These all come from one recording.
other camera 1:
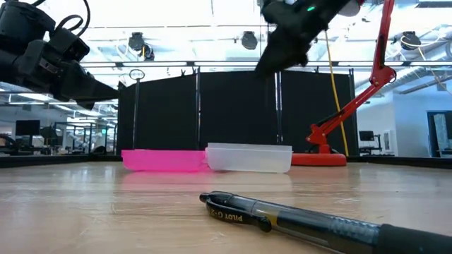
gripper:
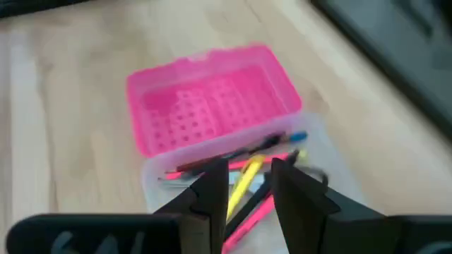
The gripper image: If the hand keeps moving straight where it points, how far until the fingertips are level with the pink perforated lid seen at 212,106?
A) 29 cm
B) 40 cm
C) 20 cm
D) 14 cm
C) 20 cm
